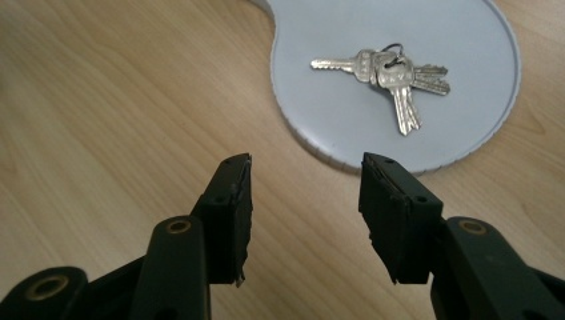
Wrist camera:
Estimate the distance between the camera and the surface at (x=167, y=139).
0.225 metres

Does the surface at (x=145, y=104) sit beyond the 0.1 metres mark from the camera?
yes

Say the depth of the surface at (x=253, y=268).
0.191 metres

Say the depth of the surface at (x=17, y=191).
0.232 metres

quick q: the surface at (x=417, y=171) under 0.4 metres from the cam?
yes

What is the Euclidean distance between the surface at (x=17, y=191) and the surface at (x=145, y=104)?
0.124 metres

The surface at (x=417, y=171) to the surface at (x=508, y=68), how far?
0.097 metres

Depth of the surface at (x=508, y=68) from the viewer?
0.193 metres

